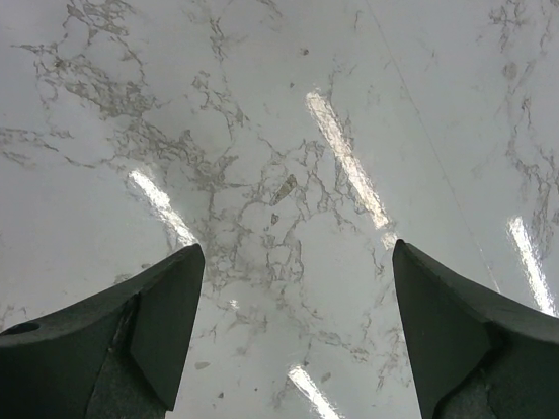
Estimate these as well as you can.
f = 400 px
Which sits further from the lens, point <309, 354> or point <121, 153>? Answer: point <309, 354>
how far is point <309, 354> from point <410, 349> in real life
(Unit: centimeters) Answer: 21.0
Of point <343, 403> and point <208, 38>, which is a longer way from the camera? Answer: point <343, 403>
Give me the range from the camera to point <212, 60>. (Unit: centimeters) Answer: 24.6
